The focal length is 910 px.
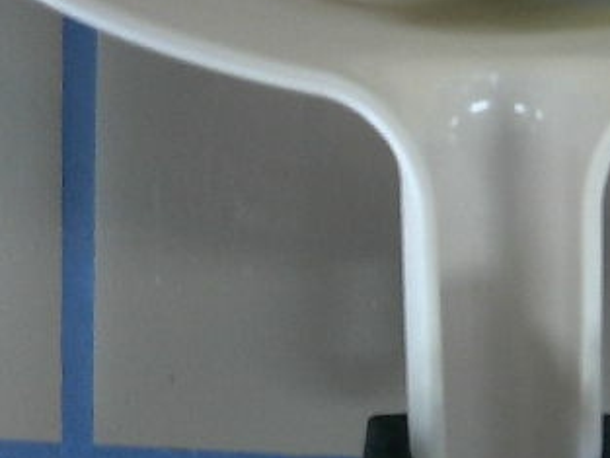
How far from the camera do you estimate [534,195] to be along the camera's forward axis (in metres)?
0.137

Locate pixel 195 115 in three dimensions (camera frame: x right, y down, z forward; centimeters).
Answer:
(-3.0, -3.2, 26.5)

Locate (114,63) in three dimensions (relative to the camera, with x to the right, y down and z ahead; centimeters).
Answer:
(-5.2, -4.6, 26.5)

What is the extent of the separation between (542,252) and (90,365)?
0.177 m

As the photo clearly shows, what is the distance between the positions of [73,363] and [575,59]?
0.190 m

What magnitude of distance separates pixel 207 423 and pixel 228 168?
77mm

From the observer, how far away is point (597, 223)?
0.133m

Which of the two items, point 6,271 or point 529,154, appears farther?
point 6,271

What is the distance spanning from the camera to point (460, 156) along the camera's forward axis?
13.9 centimetres

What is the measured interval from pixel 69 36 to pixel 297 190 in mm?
75

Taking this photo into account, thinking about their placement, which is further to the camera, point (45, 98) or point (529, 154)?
point (45, 98)

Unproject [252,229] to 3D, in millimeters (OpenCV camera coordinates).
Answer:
(-15, 0, 269)

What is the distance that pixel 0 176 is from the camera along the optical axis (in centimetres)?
27.3

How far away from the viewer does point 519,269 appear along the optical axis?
0.138 metres

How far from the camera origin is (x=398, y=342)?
27.0cm

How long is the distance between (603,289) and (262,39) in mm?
156

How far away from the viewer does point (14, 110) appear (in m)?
0.270

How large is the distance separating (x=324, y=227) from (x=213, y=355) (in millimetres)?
51

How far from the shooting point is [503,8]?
17.5 cm

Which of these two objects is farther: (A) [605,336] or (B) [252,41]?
(A) [605,336]

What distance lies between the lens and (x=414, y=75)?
0.459 feet
